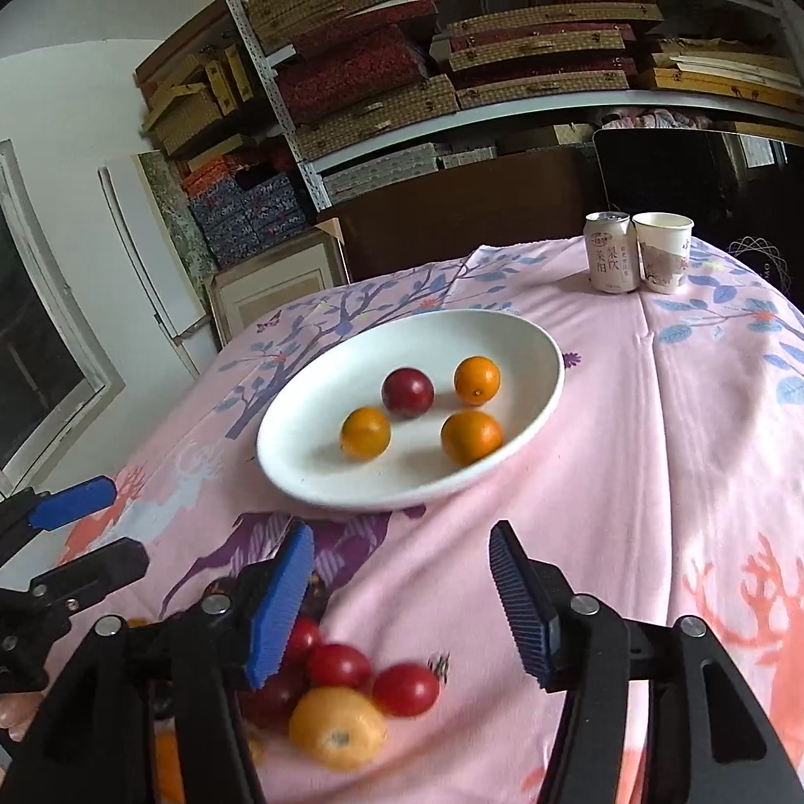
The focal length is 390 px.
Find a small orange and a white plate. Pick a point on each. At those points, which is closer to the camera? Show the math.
Small orange: at (475, 380), depth ≈ 28.8 cm
White plate: at (299, 454), depth ≈ 31.7 cm
Comparison: 28.8 < 31.7
Closer: small orange
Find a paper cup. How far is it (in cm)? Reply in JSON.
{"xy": [665, 235], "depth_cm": 30.6}
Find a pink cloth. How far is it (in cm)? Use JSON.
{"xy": [714, 463], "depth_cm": 18.6}
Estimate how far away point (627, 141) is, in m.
0.70
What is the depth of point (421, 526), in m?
0.24
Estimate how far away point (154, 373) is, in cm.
127.8
